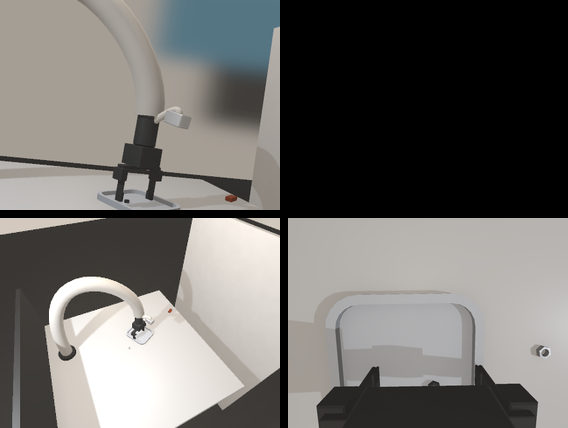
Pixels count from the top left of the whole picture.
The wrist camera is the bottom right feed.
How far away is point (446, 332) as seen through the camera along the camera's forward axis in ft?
0.53

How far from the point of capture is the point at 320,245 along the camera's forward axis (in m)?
0.15

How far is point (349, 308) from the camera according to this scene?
15.5 cm

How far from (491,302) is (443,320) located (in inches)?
1.68

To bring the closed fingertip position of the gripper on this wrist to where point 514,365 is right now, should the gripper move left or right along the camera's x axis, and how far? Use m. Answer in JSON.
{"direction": "right", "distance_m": 0.077}

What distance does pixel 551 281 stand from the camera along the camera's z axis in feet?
0.54

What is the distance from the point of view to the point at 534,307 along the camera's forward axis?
16.6 cm

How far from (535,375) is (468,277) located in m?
0.11

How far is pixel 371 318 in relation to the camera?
0.516 feet

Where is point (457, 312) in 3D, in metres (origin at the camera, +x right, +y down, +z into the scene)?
(0.024, -0.009, 0.160)

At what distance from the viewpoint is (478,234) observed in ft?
0.51

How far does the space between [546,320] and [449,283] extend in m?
0.09

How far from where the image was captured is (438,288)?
0.16 metres

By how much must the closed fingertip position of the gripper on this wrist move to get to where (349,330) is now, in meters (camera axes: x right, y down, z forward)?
(-0.062, -0.036, 0.000)

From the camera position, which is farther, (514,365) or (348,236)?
(514,365)

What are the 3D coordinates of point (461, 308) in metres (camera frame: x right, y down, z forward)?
(0.027, -0.012, 0.160)

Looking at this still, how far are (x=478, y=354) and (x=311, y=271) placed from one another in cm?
14.6

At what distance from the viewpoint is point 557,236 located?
15.8cm

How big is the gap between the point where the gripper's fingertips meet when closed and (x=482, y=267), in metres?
0.10

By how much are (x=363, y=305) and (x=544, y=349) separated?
154 mm

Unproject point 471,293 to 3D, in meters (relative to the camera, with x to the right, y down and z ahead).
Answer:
(0.035, -0.024, 0.162)

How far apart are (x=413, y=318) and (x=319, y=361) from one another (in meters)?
0.09
